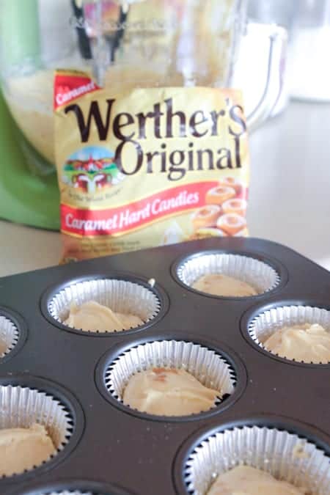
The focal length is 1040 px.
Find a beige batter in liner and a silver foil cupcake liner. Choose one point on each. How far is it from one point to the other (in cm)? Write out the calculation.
Beige batter in liner: at (168, 393), depth ~ 58.0 cm
Silver foil cupcake liner: at (171, 359), depth ~ 60.6 cm
Difference in the image plane ~ 1.6 cm
Depth difference = 60.6 - 58.0 = 2.6 cm
Distance = sqrt(difference in the image plane**2 + depth difference**2) = sqrt(1.6**2 + 2.6**2) = 3.1 cm
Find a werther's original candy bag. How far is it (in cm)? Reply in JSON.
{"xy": [148, 165], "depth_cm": 70.1}
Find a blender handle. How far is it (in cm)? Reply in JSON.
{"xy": [270, 79], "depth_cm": 85.5}
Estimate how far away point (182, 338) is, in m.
0.597
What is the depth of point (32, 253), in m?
0.744
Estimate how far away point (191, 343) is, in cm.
59.6
